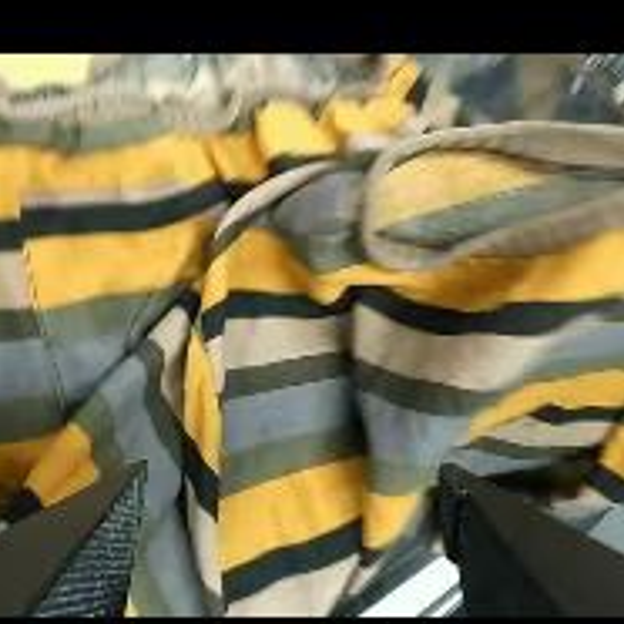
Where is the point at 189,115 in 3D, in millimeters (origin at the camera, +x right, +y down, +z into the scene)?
(-62, -99, 410)

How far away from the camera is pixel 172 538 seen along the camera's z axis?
32.1cm

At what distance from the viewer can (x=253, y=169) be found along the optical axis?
1.387ft

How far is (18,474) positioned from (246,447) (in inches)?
3.98

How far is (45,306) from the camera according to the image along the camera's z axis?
324 mm

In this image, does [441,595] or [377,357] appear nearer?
[377,357]

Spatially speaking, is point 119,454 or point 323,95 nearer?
point 119,454

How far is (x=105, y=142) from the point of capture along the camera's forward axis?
0.37 m

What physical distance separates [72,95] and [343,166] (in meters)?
0.13

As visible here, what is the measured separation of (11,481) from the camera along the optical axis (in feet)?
0.99

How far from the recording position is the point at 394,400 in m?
0.36

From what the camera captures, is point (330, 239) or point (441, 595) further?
point (441, 595)

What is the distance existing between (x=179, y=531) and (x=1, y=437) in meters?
0.08

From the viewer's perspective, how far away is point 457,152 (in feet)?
1.22

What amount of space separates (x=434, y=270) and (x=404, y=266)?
0.01 meters

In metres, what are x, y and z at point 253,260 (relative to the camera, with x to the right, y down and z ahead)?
(-0.028, -0.025, 0.387)

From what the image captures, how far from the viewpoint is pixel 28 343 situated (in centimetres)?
31.4

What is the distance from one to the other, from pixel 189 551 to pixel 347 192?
6.86 inches

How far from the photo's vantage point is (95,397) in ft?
1.02

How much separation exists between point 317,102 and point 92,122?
15.2 cm

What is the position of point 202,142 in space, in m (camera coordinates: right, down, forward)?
(-0.055, -0.086, 0.413)
